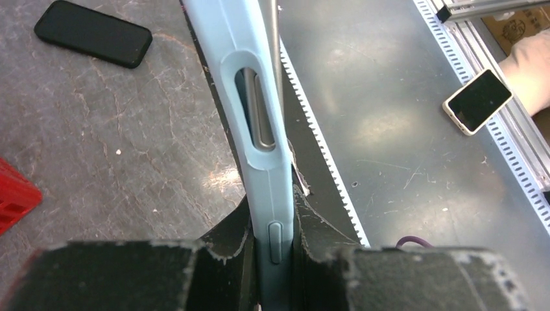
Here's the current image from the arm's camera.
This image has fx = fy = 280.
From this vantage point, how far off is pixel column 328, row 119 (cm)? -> 47.4 centimetres
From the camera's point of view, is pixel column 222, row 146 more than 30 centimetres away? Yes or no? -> yes
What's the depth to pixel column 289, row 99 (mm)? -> 470 millimetres
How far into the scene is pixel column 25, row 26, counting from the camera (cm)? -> 41.7 centimetres
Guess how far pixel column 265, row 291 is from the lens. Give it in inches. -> 3.6 inches
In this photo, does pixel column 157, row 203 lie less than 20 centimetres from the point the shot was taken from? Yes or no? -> no
